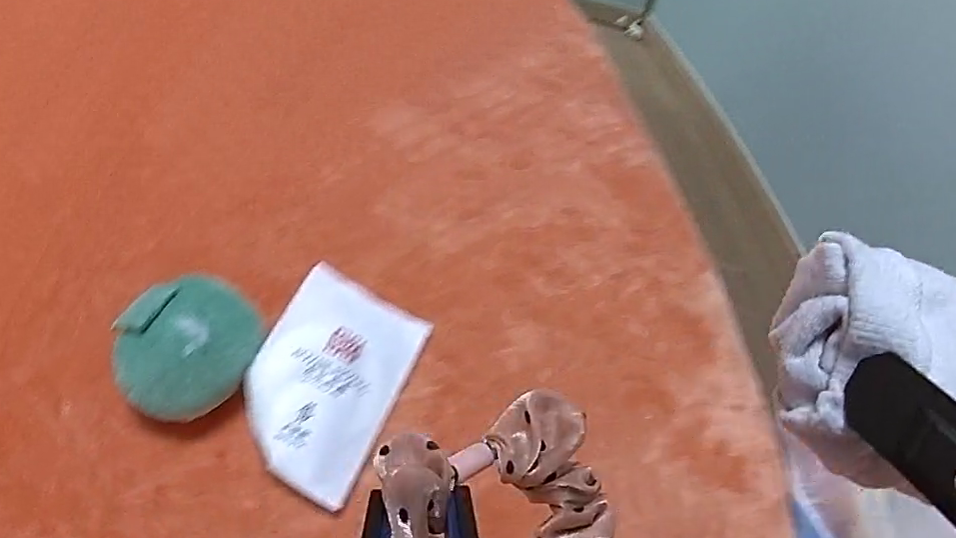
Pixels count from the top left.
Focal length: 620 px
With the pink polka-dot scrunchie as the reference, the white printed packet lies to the left in the picture.
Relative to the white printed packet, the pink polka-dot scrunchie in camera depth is closer.
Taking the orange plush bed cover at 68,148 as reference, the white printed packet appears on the right side in the photo.
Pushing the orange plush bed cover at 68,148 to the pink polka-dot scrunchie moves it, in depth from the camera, closer
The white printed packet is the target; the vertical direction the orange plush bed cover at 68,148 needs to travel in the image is down.
